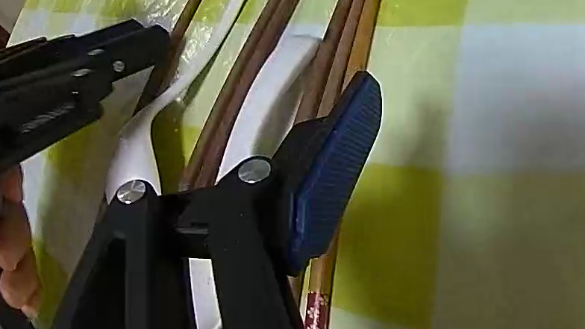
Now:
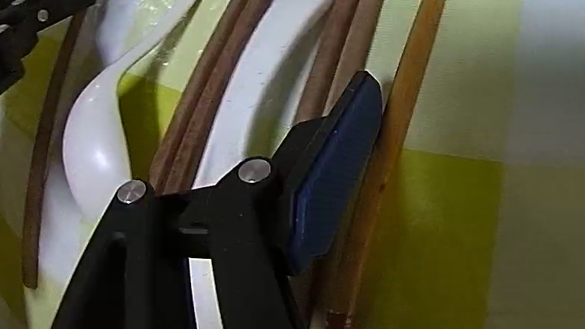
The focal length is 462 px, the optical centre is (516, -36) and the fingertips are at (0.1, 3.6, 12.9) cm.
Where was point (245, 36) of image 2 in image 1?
[249, 82]
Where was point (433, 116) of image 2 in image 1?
[393, 138]
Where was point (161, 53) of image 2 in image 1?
[184, 99]
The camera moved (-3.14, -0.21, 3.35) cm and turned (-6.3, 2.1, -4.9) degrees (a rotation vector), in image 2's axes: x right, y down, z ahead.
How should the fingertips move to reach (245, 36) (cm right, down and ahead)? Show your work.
Same point in image 1: (249, 82)
Lens distortion: too large to triangulate
Depth by eye ≈ 13.9 cm
Right of the camera ≈ -9.5 cm
Down from the camera ≈ 2.5 cm
From the fingertips = (right, down, depth) − fingertips = (-9.5, 2.5, 13.9) − (0.1, 3.6, 12.9) = (-9.6, -1.1, 1.0) cm
Is that point where the fingertips would close? no
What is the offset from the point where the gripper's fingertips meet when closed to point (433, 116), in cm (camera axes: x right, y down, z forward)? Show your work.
Same point in image 1: (393, 138)
Lens distortion: too large to triangulate
Depth by eye ≈ 12.4 cm
Right of the camera ≈ -2.4 cm
Down from the camera ≈ 4.3 cm
From the fingertips = (right, down, depth) − fingertips = (-2.4, 4.3, 12.4) − (0.1, 3.6, 12.9) = (-2.5, 0.7, -0.5) cm
Is that point where the fingertips would close? maybe
